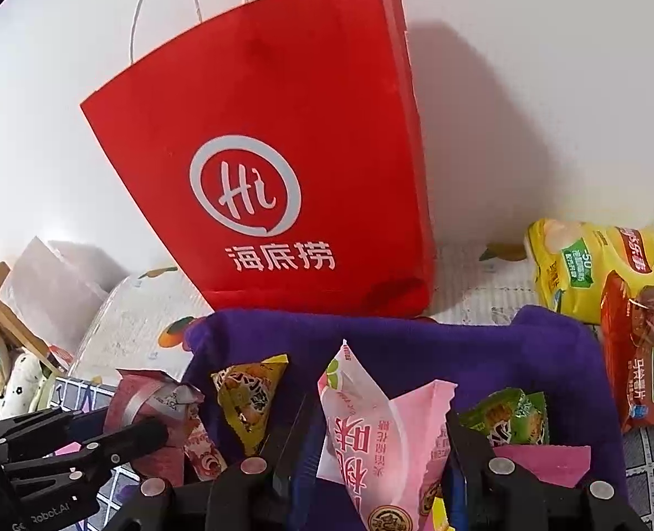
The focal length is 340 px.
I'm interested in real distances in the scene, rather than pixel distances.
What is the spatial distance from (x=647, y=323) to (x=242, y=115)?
30.0 cm

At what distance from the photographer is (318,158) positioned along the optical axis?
19.8 centimetres

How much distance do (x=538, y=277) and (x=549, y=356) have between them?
0.300ft

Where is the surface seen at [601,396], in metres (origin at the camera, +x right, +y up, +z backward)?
(0.176, -0.080, -0.155)

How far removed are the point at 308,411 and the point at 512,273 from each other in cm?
28.5

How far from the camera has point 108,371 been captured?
14.16 inches

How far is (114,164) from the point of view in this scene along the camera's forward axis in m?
0.230

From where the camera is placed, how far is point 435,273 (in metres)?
0.334

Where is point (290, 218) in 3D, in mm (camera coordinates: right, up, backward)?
(-26, 33, -235)

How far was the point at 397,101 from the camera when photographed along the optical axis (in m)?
0.166

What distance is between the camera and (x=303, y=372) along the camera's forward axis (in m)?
0.280

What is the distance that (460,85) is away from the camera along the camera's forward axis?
25.3 centimetres

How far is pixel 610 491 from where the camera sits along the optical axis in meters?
0.047

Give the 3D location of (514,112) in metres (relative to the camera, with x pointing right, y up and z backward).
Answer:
(0.160, 0.146, -0.254)

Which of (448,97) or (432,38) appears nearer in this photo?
(432,38)

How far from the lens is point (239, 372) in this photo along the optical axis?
0.238 metres

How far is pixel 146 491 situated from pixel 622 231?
373 millimetres

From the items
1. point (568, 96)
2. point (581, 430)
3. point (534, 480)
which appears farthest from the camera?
point (568, 96)

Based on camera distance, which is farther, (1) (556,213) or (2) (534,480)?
(1) (556,213)

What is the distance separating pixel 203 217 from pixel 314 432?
205mm

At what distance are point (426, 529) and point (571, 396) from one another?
132mm

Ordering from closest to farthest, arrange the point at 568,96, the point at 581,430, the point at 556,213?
the point at 581,430 → the point at 568,96 → the point at 556,213
